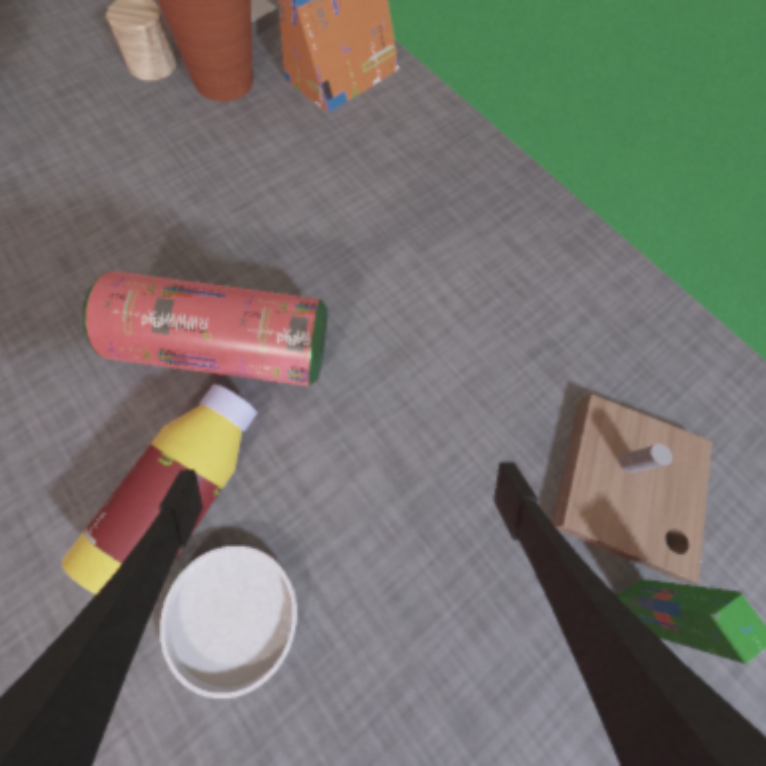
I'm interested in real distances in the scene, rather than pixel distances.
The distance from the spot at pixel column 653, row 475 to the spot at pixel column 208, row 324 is 0.276 meters.
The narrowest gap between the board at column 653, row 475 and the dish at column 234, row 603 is 0.155 meters.
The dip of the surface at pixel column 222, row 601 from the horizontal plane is 0 deg.
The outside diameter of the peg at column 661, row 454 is 0.012 meters.
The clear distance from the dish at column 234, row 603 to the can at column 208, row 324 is 0.095 meters.
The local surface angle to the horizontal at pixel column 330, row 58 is 61 deg.
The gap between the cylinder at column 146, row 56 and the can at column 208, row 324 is 0.224 meters.
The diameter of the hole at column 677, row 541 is 0.014 meters.
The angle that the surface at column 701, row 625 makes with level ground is 90 deg.
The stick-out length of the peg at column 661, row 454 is 0.027 meters.
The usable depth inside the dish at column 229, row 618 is 0.009 meters.
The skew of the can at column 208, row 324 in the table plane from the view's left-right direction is 5 deg.
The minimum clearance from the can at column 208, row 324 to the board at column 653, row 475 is 0.163 meters.
